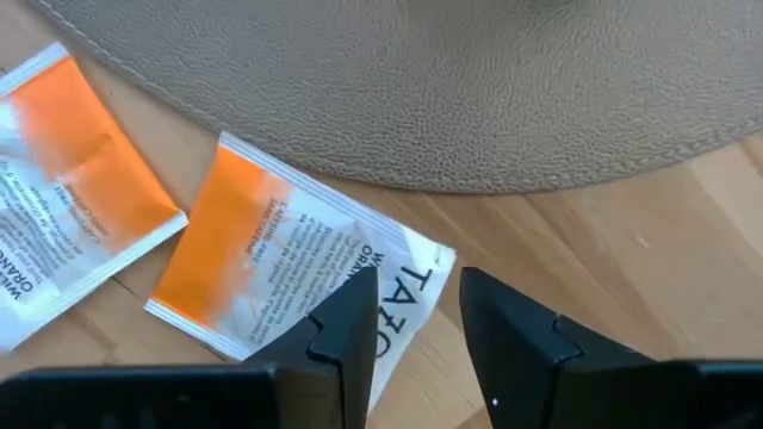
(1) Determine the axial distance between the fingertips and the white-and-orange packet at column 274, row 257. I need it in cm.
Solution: About 1.8 cm.
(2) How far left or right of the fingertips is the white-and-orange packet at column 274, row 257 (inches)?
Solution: I'd say 1.9 in left.
